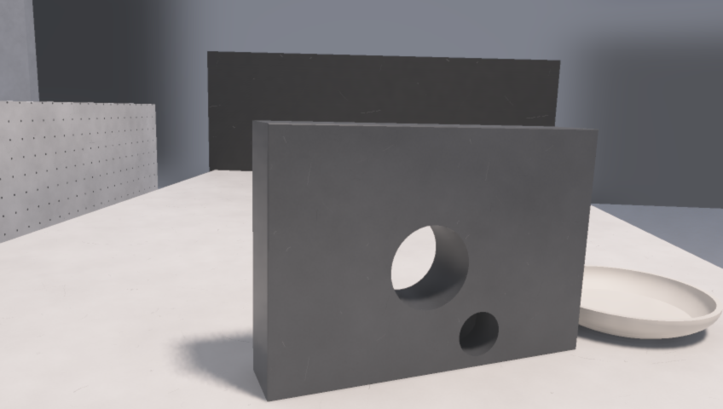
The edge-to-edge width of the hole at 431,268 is 43 mm.
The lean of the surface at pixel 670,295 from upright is 45 deg.
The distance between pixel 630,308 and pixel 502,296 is 140 mm.
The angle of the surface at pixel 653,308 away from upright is 90 deg.
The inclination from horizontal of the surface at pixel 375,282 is 90 deg.
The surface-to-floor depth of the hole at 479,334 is 21 mm.
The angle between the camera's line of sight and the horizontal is 10 deg.
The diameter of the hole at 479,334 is 25 mm.
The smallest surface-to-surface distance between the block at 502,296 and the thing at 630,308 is 10 mm.
